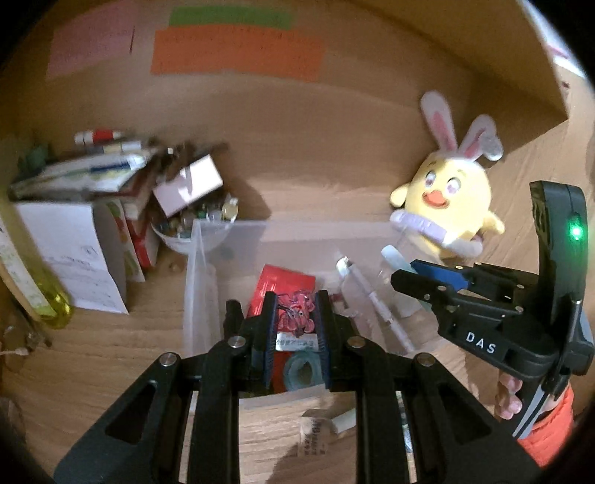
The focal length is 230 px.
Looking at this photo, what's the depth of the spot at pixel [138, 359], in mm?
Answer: approximately 156 millimeters
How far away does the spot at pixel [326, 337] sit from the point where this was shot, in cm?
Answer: approximately 8.1 centimeters
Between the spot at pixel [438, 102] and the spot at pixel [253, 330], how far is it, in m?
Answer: approximately 0.400 meters
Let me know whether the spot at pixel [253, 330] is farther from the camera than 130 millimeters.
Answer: no
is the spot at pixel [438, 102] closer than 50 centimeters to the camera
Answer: yes
